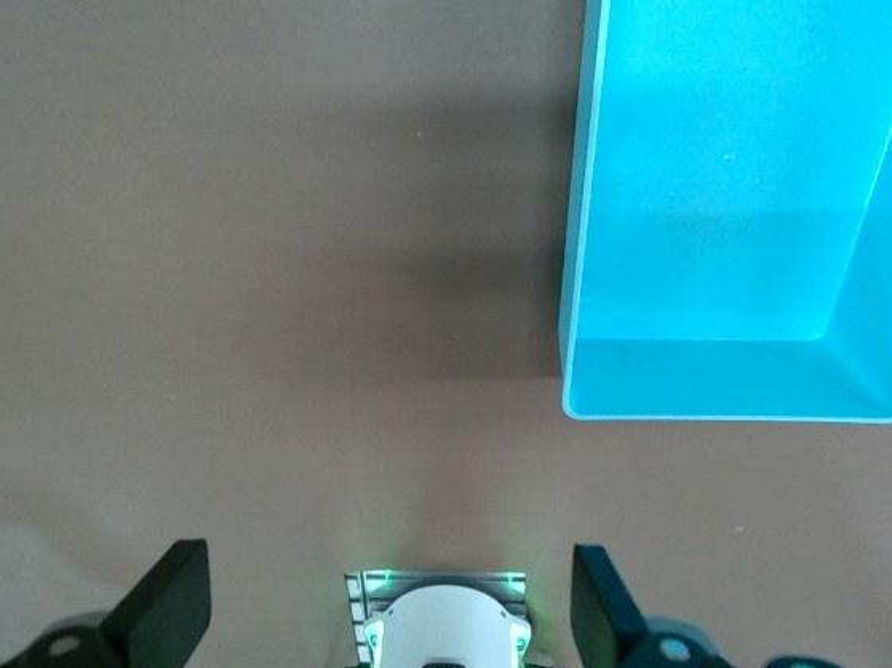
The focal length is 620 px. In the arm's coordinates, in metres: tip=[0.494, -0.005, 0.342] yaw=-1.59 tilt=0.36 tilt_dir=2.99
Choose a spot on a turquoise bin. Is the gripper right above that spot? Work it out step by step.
Turquoise bin: pixel (755, 253)
Where the gripper would land: (439, 206)
Offset right in the image: about 0.245 m
Offset up in the image: about -0.035 m
Image right, in the arm's axes = (cos(yaw), sin(yaw)) = (cos(-1.59), sin(-1.59)) = (-0.019, -1.000)
Image up, in the arm's axes = (-sin(yaw), cos(yaw)) = (1.000, -0.019)
Move = offset right * image right + offset up * image up = 0.245 * (-0.019, -1.000) + (-0.035) * (1.000, -0.019) = (-0.040, -0.244) m
Target = tip + move = (0.494, -0.005) + (-0.040, -0.244) = (0.454, -0.249) m
Length of the move = sqrt((-0.040)^2 + (-0.244)^2) = 0.247 m
Lined up (within 0.02 m)? 0.247 >= 0.02, so no
